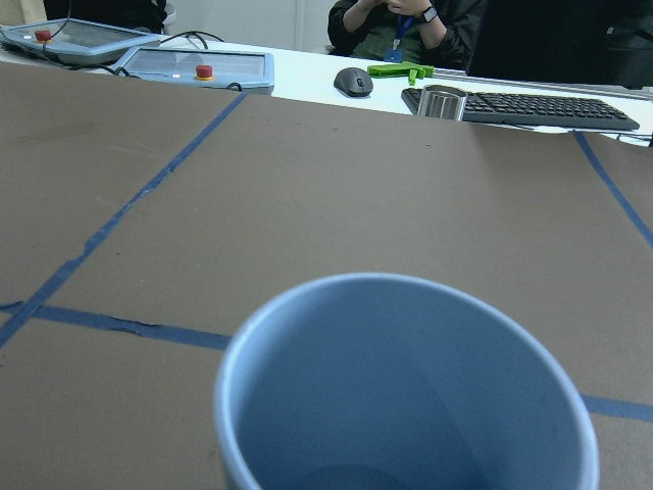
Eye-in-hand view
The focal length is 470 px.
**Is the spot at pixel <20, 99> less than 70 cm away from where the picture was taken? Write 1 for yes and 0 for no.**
1

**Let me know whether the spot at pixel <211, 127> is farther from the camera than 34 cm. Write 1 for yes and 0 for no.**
1

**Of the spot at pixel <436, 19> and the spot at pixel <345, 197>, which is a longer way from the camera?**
spot at pixel <436, 19>

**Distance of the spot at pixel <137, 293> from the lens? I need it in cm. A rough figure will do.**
27

